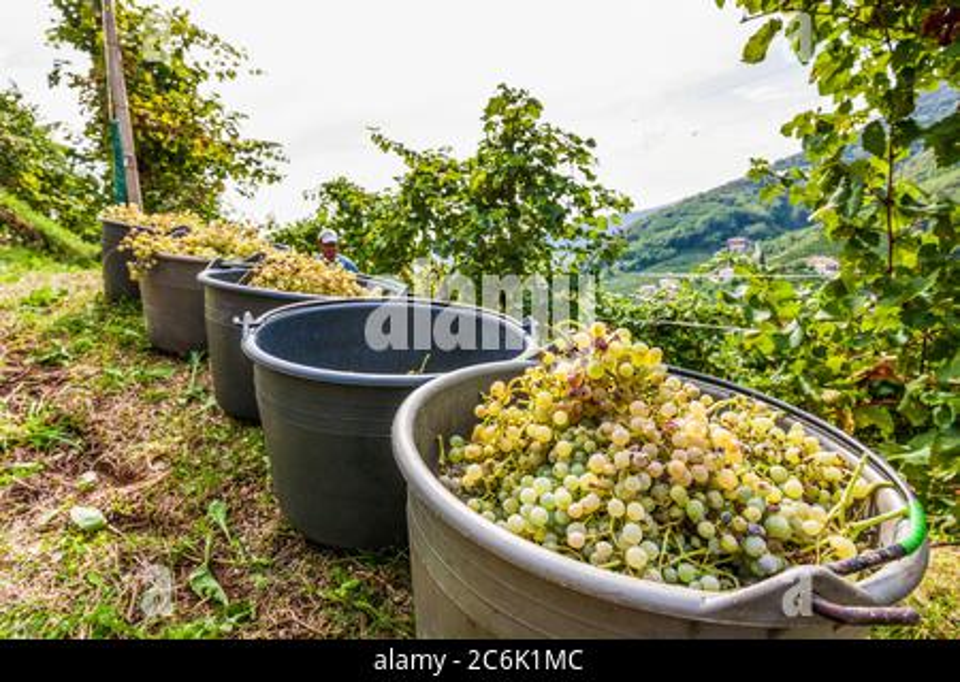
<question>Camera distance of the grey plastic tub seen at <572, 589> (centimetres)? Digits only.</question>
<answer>54.7</answer>
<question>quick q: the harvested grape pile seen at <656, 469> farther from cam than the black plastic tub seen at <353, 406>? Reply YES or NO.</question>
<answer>NO</answer>
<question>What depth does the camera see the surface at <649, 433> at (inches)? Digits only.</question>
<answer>26.8</answer>
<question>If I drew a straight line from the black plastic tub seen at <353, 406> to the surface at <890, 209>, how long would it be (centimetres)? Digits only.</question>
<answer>77.2</answer>
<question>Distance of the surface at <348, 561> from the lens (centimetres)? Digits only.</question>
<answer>116.8</answer>
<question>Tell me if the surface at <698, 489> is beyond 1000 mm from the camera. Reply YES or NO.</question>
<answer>NO</answer>
